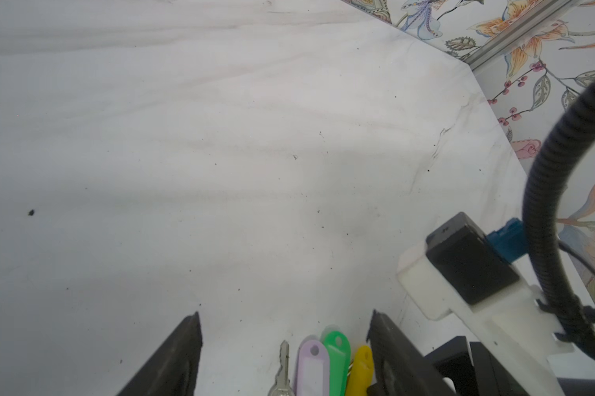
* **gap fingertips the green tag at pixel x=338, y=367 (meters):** 0.128
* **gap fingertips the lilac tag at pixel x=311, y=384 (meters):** 0.112
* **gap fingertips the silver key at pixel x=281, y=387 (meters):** 0.106
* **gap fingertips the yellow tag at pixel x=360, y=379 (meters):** 0.142
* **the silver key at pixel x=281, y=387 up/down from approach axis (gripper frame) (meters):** down 0.100
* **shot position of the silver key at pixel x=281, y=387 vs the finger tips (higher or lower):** lower
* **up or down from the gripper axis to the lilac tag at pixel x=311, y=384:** down
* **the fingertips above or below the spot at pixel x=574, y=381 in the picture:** above
